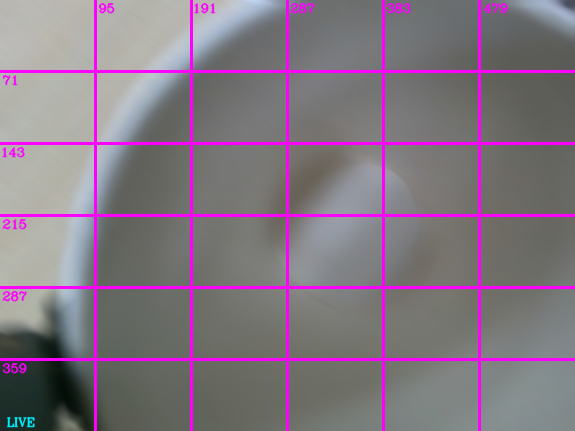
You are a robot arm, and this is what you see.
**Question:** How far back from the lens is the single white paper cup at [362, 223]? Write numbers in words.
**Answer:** six inches

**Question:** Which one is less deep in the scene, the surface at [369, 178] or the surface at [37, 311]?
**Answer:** the surface at [369, 178]

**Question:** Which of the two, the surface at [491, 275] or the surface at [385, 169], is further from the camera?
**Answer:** the surface at [385, 169]

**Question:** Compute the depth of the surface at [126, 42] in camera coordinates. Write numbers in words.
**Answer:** six inches

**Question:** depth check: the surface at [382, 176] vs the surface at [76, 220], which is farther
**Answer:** the surface at [76, 220]

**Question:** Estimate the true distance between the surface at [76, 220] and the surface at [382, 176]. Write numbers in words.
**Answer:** five inches

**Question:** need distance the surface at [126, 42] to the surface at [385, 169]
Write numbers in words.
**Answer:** five inches

